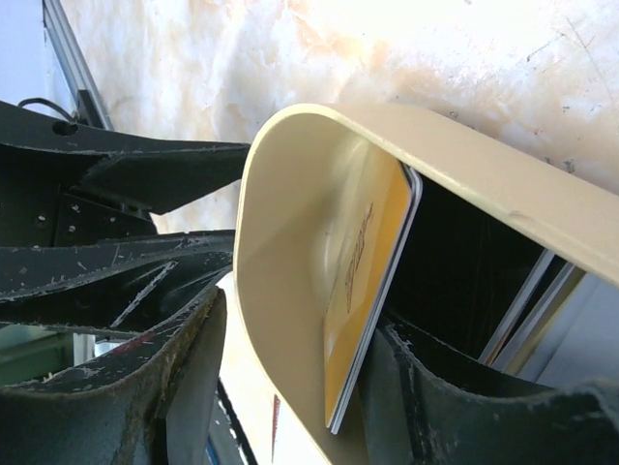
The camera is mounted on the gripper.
Comparing point column 242, row 218 with point column 186, row 24, the object at greater depth is point column 186, row 24.
Taking depth into account, point column 242, row 218 and point column 186, row 24 are 163 mm apart.
Measured from the camera, point column 294, row 159 is 132 mm away.
Ranking point column 421, row 394 and point column 59, row 269 by depth, the farther comes out as point column 59, row 269.
